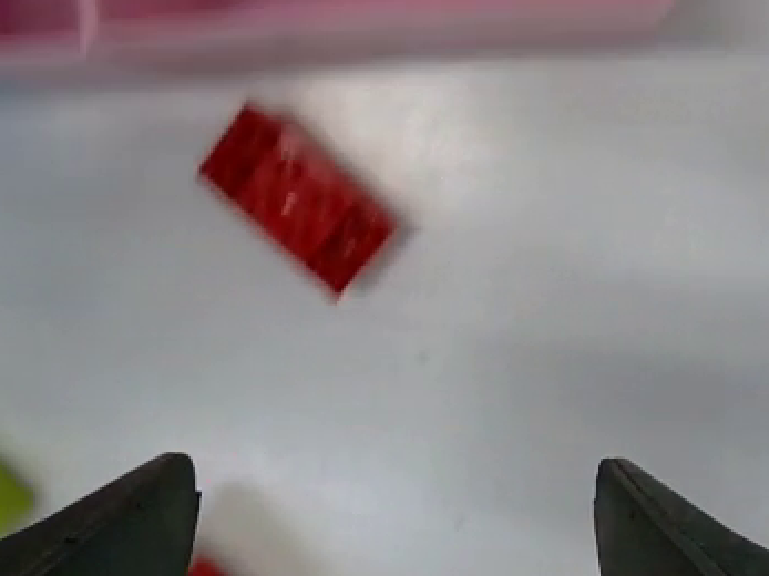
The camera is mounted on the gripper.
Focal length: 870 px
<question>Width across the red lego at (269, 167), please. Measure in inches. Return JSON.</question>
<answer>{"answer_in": 1.3}</answer>
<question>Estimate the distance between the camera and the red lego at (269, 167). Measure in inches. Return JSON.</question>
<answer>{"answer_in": 11.0}</answer>
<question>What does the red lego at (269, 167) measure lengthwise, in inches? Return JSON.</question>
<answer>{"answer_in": 2.4}</answer>
